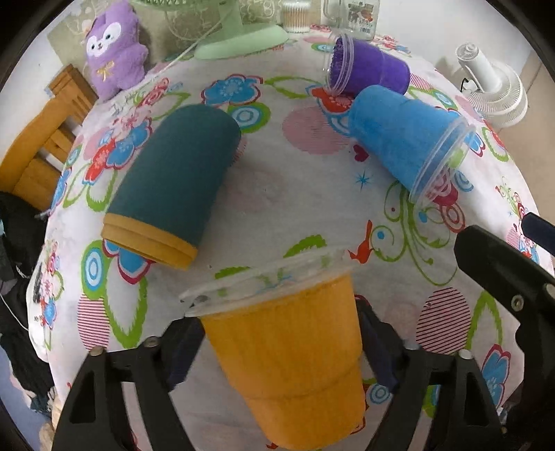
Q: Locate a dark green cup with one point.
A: (173, 184)
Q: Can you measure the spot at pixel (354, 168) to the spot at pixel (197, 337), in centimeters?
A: 15.2 centimeters
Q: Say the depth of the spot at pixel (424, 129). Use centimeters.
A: 8.8 centimeters
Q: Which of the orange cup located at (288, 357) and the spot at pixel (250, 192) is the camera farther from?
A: The spot at pixel (250, 192)
